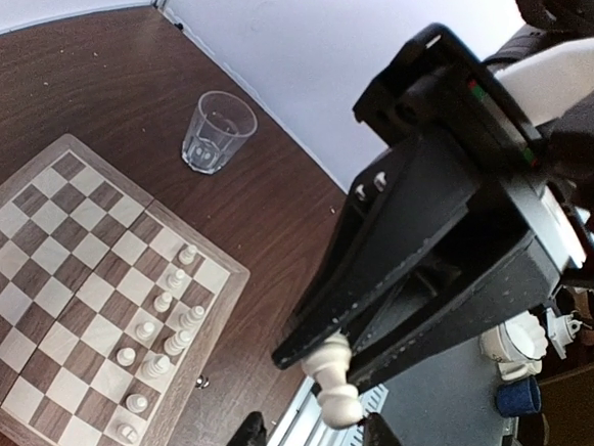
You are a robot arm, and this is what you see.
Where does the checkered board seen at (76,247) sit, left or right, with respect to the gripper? left
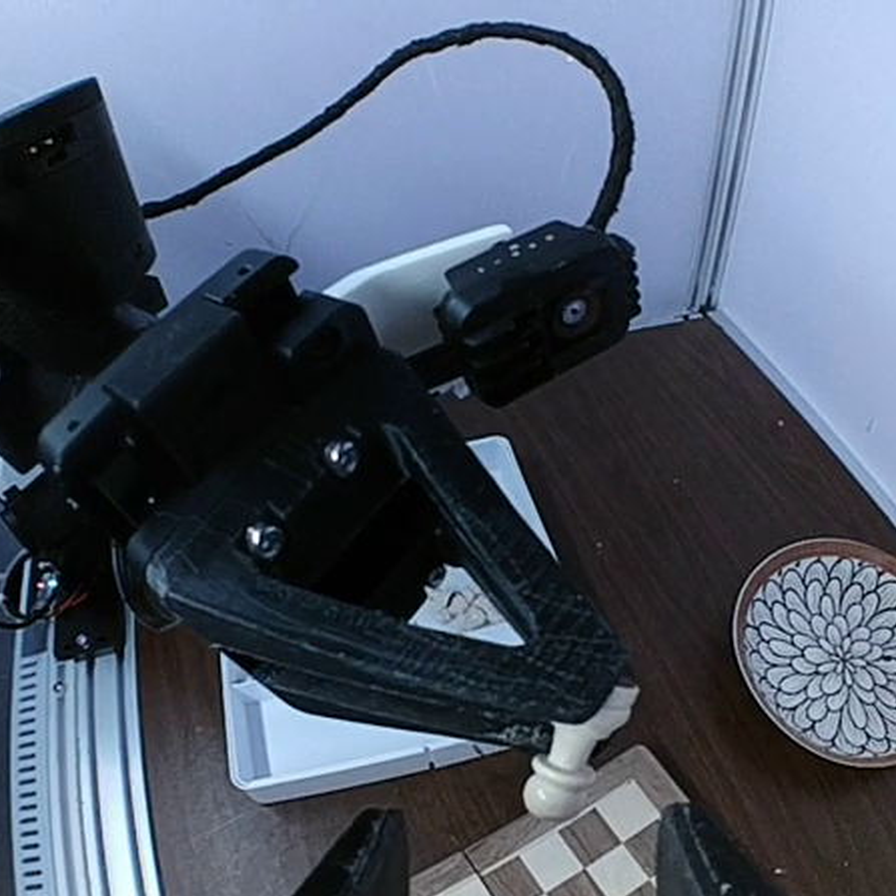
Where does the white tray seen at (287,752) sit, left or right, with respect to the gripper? left
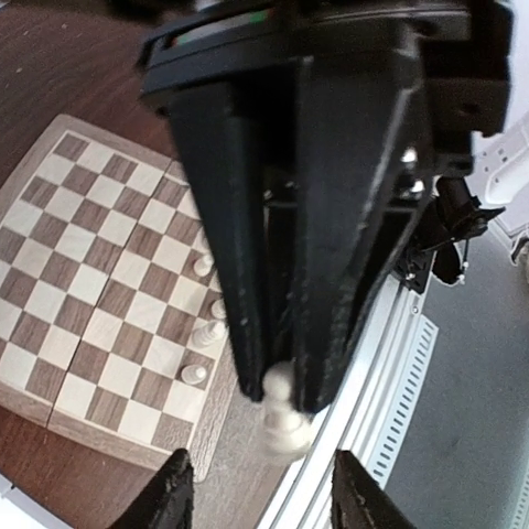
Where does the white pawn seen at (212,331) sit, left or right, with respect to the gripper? left
